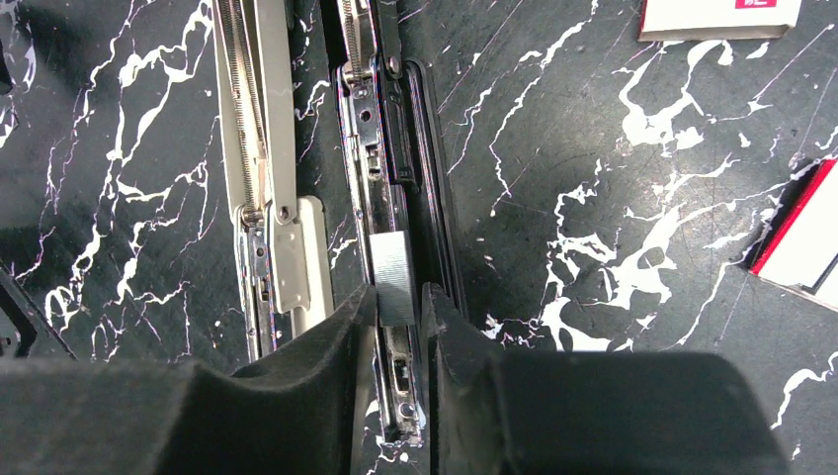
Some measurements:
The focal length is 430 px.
the strip maximum length: 0.03 meters
the stapler z distance from camera: 0.15 meters
